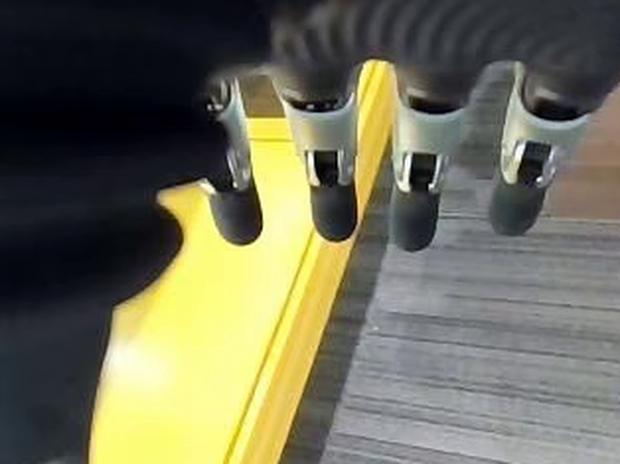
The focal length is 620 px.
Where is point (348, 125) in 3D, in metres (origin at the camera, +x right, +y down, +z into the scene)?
(0.010, -0.026, 0.162)

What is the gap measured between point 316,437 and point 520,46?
601 millimetres

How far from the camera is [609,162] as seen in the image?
728 mm

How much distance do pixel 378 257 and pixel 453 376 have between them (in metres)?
0.181

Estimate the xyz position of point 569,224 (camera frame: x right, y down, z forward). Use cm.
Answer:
(29.2, -0.9, 69.7)

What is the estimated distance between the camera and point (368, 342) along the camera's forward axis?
0.688 meters

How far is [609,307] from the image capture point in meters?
0.629

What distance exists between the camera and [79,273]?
0.065 metres

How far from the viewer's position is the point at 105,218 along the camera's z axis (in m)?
0.065

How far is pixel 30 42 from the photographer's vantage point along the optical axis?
0.179 ft

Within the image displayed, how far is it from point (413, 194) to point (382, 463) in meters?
0.501

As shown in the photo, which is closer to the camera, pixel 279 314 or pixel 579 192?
pixel 279 314

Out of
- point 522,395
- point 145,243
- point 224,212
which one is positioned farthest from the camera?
point 522,395

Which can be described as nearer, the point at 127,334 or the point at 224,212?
the point at 224,212

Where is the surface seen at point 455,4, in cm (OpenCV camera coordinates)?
(1.8, -2.8, 8.4)

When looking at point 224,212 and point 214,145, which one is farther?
point 224,212

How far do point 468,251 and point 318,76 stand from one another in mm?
643

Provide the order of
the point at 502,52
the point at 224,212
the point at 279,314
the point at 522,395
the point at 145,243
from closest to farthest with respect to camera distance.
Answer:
the point at 145,243 → the point at 502,52 → the point at 224,212 → the point at 279,314 → the point at 522,395

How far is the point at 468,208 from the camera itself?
2.481 feet

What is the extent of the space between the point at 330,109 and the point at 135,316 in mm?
444

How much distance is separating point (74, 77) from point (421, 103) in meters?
0.085

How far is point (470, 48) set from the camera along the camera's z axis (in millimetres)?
91

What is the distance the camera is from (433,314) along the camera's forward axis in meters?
0.683
